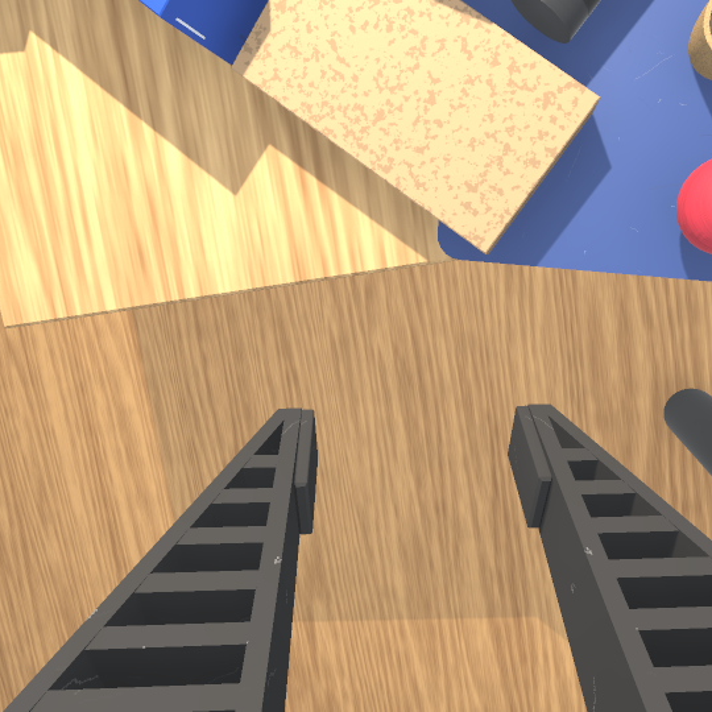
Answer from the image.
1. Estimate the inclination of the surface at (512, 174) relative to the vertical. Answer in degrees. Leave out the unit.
90
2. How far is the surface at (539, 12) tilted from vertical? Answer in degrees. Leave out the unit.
0
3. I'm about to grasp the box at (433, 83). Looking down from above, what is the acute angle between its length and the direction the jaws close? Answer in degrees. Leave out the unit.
36
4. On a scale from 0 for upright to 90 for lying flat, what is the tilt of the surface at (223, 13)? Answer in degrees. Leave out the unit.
0
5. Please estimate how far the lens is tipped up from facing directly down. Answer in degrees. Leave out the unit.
18
